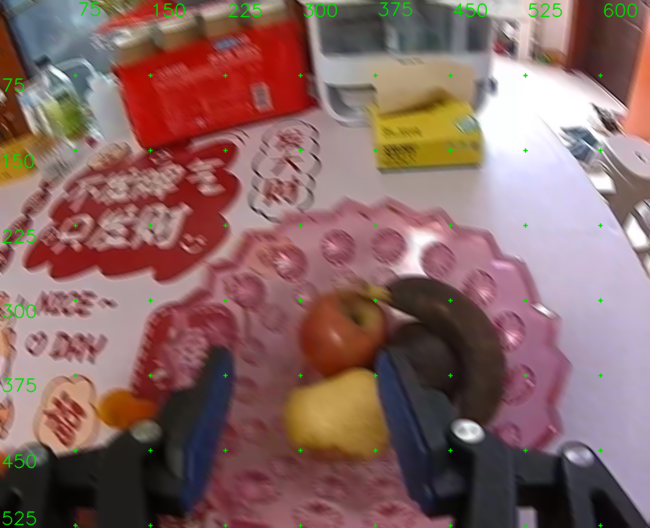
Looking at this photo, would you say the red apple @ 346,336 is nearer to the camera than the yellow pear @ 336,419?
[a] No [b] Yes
[a] No
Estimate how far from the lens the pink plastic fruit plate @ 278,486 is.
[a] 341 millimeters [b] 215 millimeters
[b] 215 millimeters
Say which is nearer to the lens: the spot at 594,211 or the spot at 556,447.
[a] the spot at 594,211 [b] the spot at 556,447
[b] the spot at 556,447
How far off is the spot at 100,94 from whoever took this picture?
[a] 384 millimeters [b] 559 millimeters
[b] 559 millimeters
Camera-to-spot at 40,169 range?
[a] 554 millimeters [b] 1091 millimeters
[a] 554 millimeters
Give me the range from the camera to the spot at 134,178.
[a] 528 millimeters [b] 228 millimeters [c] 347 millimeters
[a] 528 millimeters
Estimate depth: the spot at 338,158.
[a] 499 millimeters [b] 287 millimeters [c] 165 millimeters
[a] 499 millimeters
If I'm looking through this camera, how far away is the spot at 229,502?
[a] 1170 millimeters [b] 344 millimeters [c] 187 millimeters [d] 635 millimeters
[c] 187 millimeters
